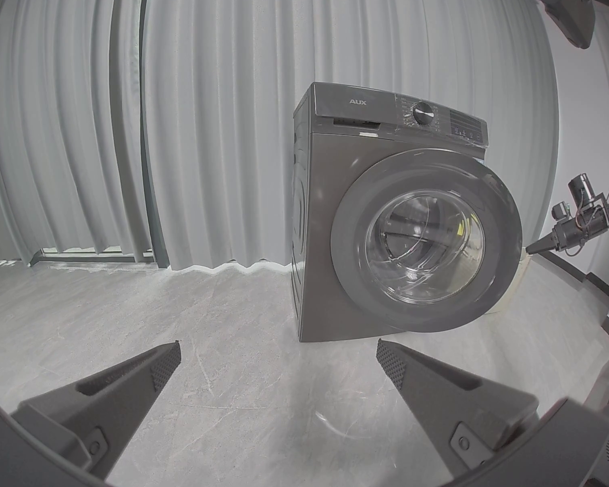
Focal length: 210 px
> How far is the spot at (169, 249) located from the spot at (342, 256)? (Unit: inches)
roughly 39 in
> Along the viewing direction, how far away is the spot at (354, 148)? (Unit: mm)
That's 486 mm.
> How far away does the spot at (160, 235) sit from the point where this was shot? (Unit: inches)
Maybe 40 in.
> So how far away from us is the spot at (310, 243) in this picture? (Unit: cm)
I'd estimate 58 cm.
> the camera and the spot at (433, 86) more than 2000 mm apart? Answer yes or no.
No
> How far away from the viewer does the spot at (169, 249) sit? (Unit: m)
Looks like 1.03 m.
